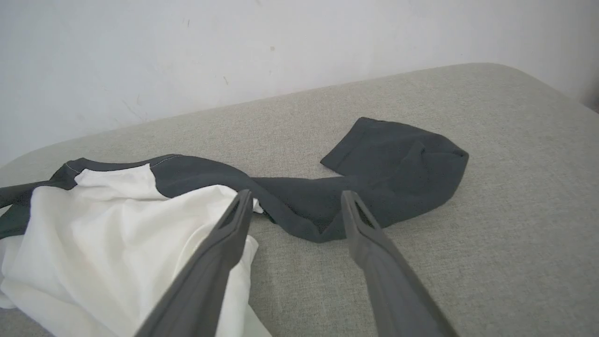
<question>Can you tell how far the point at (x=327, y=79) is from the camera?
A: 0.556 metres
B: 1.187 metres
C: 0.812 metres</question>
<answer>A</answer>
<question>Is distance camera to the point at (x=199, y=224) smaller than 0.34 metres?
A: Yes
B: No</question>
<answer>A</answer>
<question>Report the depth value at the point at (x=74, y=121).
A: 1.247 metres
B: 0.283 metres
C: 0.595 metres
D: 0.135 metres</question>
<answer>C</answer>
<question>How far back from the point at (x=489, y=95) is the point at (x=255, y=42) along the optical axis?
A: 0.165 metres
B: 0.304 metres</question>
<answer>A</answer>
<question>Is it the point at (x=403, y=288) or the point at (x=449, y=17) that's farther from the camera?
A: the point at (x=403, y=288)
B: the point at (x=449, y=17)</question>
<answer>B</answer>
